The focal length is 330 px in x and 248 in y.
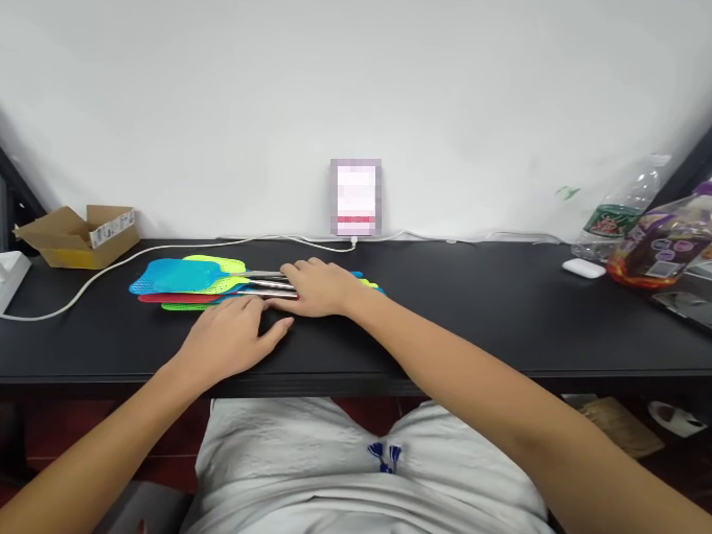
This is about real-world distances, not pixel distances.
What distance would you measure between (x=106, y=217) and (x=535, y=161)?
0.79 metres

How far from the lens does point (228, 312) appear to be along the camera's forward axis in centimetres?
35.8

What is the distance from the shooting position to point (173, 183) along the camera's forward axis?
1.984 feet

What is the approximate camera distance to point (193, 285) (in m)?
0.43

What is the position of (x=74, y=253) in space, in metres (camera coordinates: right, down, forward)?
(-0.430, -0.027, 0.497)

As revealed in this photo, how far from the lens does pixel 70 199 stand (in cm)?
59.7

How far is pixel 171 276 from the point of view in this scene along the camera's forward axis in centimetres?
44.2

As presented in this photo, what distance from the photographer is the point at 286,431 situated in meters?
0.42

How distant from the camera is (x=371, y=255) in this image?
0.66 m

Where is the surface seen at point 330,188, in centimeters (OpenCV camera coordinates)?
(-4.8, -18.5, 60.6)

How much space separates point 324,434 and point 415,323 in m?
0.25

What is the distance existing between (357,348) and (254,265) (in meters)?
0.33

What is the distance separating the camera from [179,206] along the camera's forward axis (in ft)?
2.06

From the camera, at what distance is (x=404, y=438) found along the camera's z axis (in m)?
0.43

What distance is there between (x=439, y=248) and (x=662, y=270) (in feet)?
1.12

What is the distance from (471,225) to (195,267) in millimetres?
523

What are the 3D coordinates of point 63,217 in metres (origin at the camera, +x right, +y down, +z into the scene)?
(-0.489, -0.109, 0.546)
